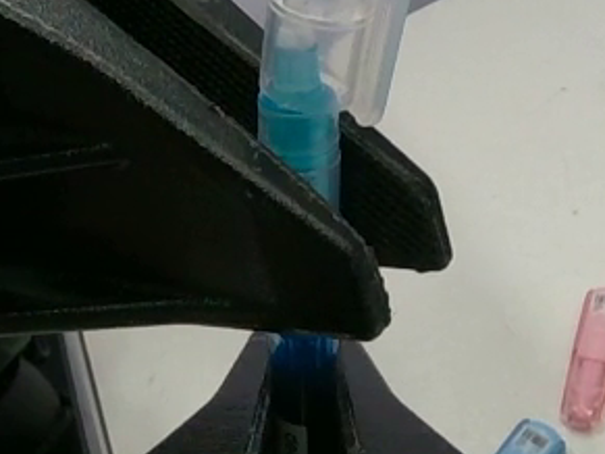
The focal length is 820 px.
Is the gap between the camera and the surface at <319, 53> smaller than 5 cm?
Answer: No.
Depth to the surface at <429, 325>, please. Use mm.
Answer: 490 mm.
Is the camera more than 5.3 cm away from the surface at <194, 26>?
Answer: Yes.
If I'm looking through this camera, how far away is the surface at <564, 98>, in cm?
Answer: 59.0 cm.
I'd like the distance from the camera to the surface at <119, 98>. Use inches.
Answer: 3.7 in.
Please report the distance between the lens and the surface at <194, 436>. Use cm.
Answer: 9.5 cm.
